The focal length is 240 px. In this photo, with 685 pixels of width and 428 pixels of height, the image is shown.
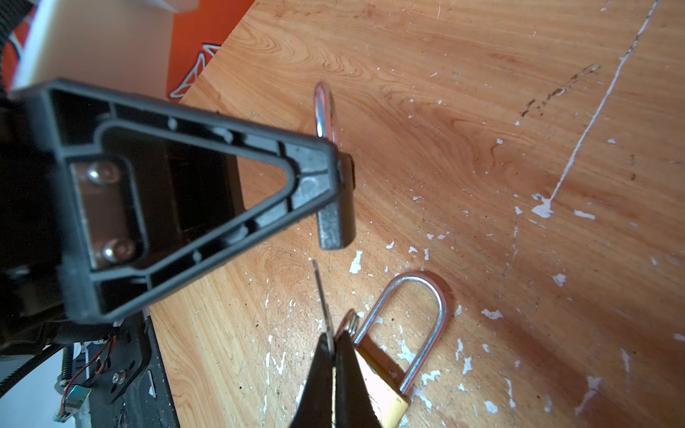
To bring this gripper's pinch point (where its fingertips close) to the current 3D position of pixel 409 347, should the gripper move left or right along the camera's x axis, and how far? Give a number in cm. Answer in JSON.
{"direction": "right", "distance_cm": 5.6}

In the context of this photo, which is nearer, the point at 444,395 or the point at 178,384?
the point at 444,395

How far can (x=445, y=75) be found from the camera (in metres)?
0.23

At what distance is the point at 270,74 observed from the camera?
36.4 centimetres

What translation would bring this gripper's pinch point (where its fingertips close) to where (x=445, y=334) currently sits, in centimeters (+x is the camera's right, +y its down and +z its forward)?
(7.9, 3.3, 7.3)

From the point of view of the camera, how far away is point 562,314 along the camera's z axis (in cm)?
14.5

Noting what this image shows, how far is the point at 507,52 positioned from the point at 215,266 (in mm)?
278

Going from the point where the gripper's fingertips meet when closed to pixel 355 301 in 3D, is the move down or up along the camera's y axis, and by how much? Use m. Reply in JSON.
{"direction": "down", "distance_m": 0.024}

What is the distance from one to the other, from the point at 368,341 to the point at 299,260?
9.4 cm

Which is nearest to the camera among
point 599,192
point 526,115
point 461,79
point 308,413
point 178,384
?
point 308,413

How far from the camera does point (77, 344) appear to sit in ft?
1.12

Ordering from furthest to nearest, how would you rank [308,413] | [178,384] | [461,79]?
[178,384] → [461,79] → [308,413]

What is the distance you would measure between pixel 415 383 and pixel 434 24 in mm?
317

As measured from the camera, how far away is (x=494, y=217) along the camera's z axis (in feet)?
0.58

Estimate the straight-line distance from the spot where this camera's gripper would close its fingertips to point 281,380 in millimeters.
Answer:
150

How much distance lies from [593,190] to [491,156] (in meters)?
0.06

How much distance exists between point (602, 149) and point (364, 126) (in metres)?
0.18

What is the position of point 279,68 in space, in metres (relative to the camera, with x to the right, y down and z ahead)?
(-0.082, -0.192, 0.359)

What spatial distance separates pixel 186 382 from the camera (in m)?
0.25

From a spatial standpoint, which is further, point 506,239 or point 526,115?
point 526,115

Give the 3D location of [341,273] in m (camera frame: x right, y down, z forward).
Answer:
(0.006, 0.056, 0.214)

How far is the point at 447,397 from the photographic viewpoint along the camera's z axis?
0.16m

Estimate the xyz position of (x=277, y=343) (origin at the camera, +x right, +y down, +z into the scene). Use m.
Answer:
(-0.051, 0.117, 0.219)

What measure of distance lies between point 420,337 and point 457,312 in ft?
0.10

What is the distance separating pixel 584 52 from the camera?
7.32 inches

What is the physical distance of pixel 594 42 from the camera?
0.18 meters

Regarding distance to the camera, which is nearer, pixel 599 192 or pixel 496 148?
pixel 599 192
